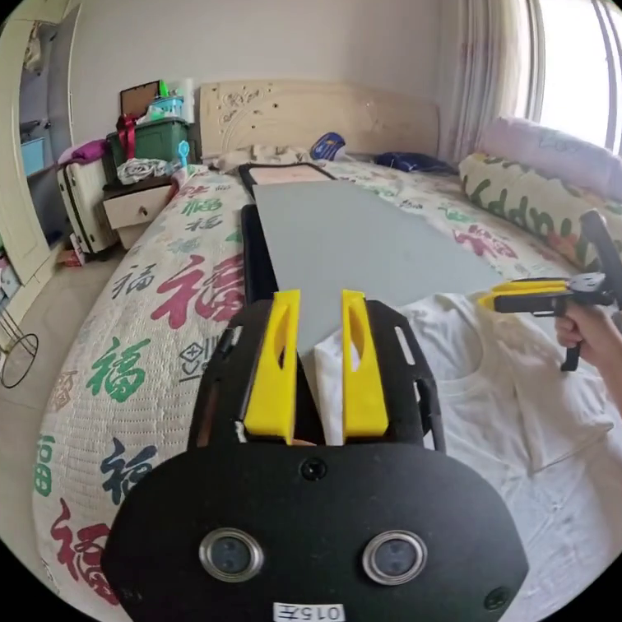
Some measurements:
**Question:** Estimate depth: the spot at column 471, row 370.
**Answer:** 0.293 metres

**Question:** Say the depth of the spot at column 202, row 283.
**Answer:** 0.471 metres

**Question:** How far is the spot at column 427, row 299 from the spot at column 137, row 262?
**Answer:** 0.748 metres

